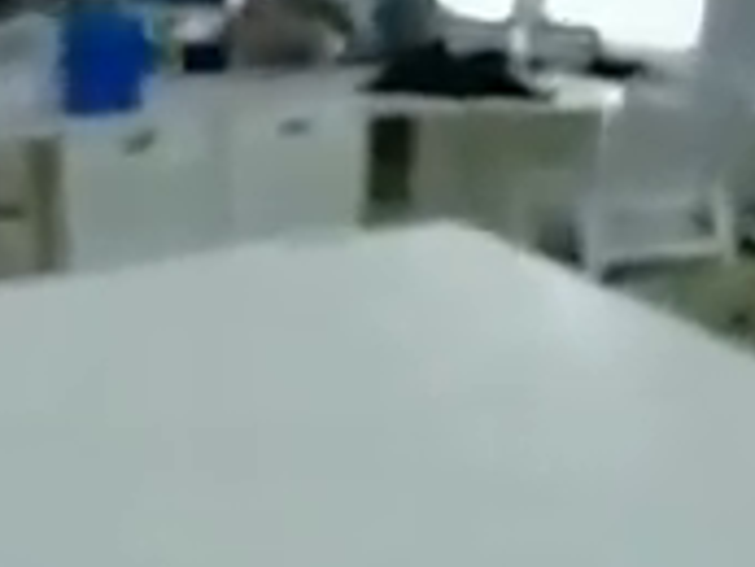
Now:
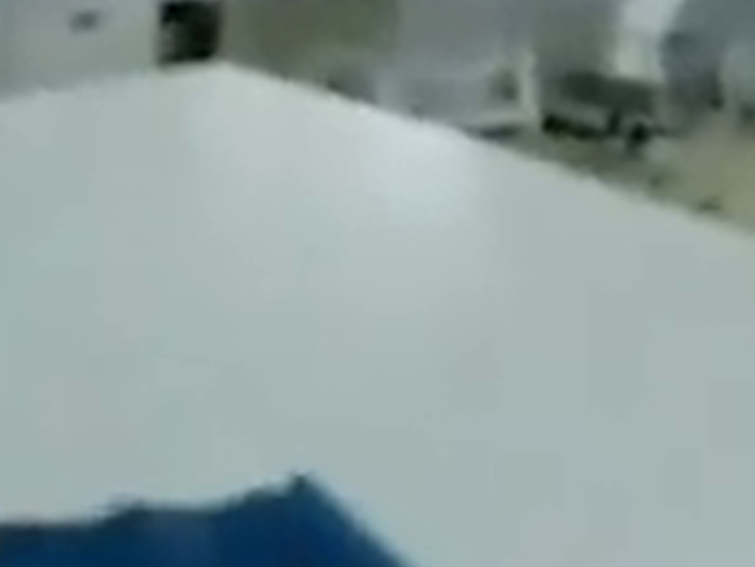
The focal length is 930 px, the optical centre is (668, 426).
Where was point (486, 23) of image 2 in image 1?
[682, 152]
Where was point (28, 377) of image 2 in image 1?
out of view
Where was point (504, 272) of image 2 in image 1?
out of view
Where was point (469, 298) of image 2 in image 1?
[733, 534]
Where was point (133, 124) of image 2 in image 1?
[386, 295]
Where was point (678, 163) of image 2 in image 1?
out of view
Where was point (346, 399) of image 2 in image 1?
out of view
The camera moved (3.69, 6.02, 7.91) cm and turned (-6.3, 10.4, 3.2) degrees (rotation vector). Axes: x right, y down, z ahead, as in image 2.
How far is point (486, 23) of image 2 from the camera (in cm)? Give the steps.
In image 1: (682, 152)
Lens distortion: too large to triangulate
Depth: about 222.2 cm
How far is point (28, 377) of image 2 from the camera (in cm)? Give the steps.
In image 1: out of view, so can't triangulate
Depth: about 29.2 cm
